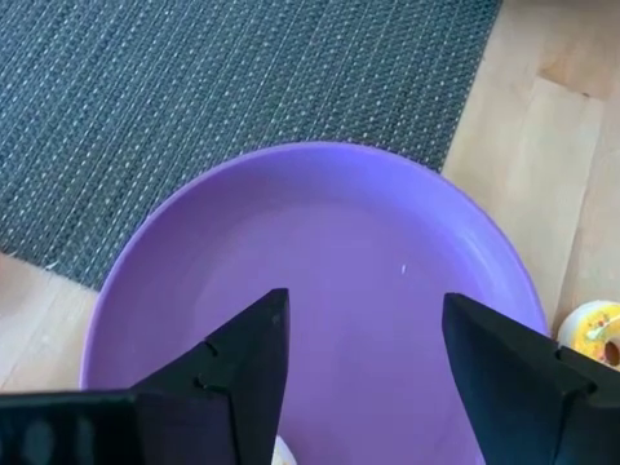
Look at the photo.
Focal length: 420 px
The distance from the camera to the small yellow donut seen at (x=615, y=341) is 7.7 in.
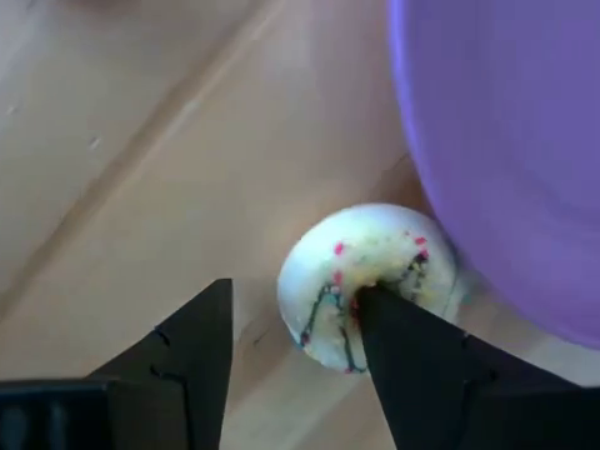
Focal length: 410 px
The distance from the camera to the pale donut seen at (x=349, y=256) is 4.3 in.
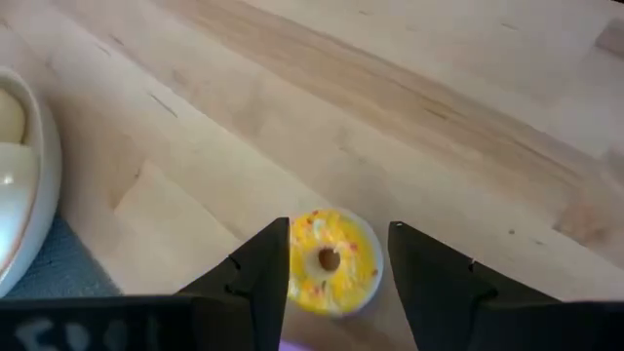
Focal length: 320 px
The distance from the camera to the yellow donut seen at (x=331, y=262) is 6.0 in.
